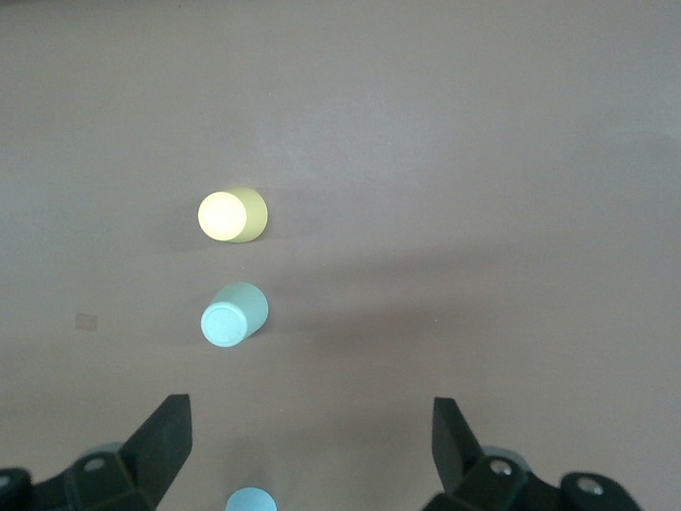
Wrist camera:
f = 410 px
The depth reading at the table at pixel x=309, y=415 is 59.2 cm.
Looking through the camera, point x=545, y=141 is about 54.0 cm away.
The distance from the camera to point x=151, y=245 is 56.5 cm.
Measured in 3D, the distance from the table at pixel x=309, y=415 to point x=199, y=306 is 22.1 cm.
